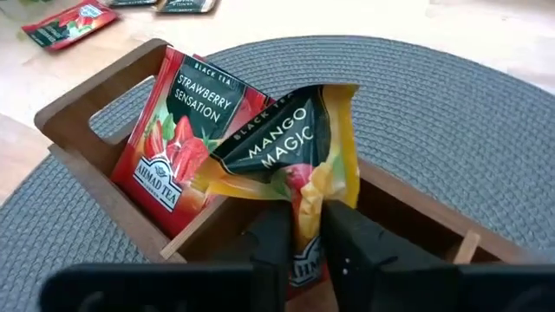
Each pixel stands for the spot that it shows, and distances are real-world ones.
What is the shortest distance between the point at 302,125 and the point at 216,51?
0.577 feet

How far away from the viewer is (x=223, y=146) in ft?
0.31

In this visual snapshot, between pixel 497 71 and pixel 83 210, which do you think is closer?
pixel 83 210

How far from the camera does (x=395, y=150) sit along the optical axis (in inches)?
6.61

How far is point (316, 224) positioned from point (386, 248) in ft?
0.09

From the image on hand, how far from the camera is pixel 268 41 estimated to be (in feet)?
0.78

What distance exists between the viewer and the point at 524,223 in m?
0.14

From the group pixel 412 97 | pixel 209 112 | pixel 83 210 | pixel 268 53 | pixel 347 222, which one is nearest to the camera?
pixel 347 222

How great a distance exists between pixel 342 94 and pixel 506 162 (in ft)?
0.42

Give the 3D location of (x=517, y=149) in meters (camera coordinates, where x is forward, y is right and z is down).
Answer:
(0.163, 0.139, -0.005)

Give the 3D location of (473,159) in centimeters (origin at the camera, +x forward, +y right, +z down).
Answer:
(16.1, 11.2, 0.0)

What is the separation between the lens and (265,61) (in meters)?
0.22

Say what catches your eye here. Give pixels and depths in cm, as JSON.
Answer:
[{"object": "red strawberry sachet", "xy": [178, 130], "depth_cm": 12.2}, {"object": "wooden tray", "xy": [91, 109], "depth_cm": 12.4}, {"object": "orange-yellow mango sachet", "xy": [298, 152], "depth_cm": 9.0}]

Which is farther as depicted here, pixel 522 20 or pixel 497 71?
pixel 522 20

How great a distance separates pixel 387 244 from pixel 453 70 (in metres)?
0.19

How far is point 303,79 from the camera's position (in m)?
0.21

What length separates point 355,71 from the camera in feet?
0.68

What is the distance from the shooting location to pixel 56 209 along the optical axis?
0.530ft
